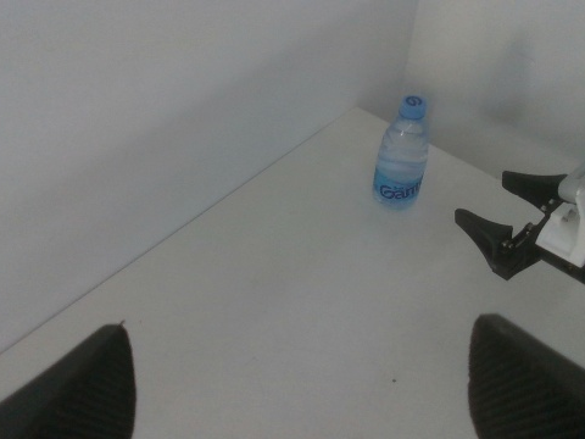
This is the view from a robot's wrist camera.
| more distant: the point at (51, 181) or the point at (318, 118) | The point at (318, 118) |
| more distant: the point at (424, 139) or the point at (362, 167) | The point at (362, 167) |
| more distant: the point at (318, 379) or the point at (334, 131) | The point at (334, 131) |
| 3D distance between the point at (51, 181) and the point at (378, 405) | 16.0 in |
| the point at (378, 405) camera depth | 23.1 in |
